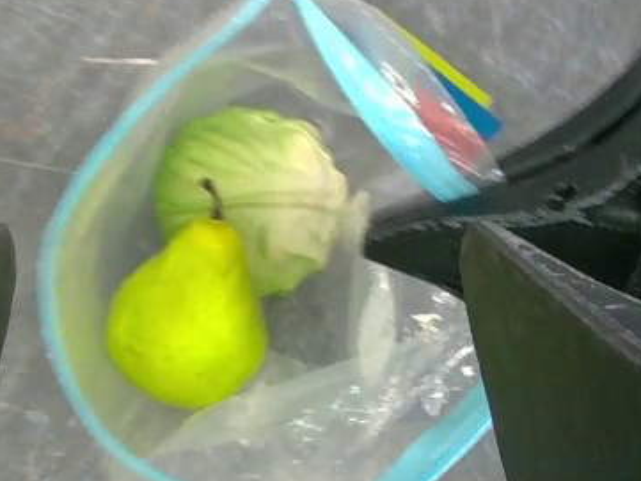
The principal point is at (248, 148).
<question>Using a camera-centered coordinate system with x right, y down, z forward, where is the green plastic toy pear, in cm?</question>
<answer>[-2.6, 7.6, 32.5]</answer>
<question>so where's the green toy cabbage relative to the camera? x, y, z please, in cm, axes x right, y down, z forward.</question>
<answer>[-0.2, -0.1, 37.1]</answer>
